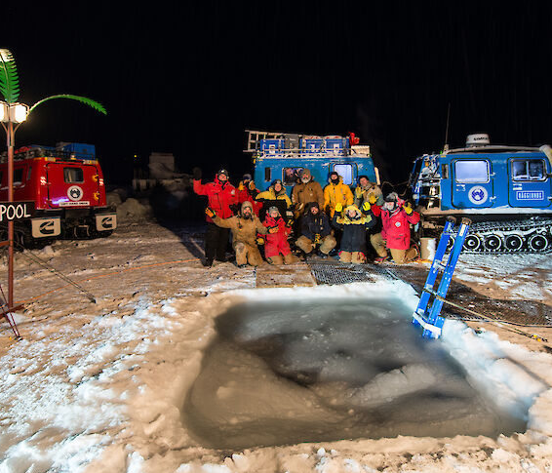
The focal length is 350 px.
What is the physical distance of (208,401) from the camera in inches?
113

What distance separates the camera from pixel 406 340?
3.82 m

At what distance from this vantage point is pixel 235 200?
742 centimetres

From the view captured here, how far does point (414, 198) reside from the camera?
28.0 ft

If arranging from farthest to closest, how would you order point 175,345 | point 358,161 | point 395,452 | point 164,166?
point 164,166 > point 358,161 > point 175,345 > point 395,452

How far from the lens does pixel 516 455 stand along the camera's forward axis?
205cm

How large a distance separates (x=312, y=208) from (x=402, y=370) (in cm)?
469

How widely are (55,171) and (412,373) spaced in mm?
9283

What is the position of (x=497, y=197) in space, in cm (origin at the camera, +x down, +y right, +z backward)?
(-86, 493, -785)

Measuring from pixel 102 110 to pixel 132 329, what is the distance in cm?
351

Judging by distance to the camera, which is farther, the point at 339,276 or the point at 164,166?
the point at 164,166

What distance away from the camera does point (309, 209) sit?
7588 millimetres

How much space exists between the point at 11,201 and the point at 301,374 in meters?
3.78

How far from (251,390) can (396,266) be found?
178 inches

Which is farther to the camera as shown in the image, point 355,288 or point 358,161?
point 358,161

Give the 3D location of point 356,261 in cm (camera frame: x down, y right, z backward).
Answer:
(51, 162, -709)

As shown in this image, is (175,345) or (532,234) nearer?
(175,345)

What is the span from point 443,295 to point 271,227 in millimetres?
3949

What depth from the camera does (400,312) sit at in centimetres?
462

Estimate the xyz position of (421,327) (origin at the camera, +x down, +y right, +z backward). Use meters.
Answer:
(1.05, 1.69, -4.08)

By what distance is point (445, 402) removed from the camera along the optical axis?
280 cm

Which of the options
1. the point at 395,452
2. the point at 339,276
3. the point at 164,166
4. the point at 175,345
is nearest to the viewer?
the point at 395,452

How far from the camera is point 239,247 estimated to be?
269 inches
